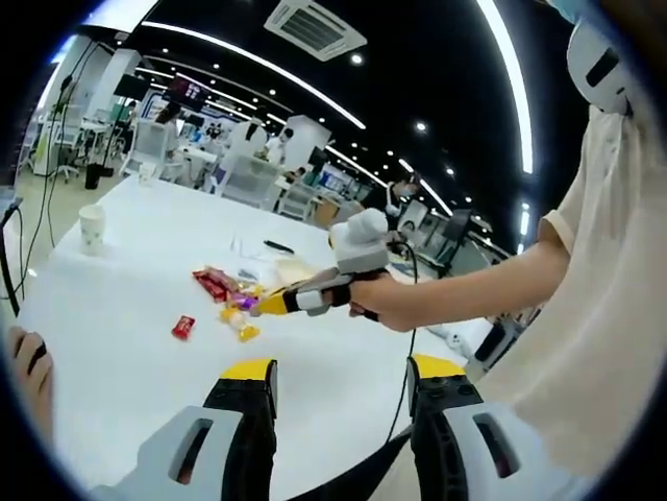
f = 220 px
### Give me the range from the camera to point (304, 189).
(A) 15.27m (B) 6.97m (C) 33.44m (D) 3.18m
D

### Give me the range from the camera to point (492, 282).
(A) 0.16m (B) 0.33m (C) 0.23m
C

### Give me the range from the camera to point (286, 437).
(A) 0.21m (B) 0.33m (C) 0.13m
A

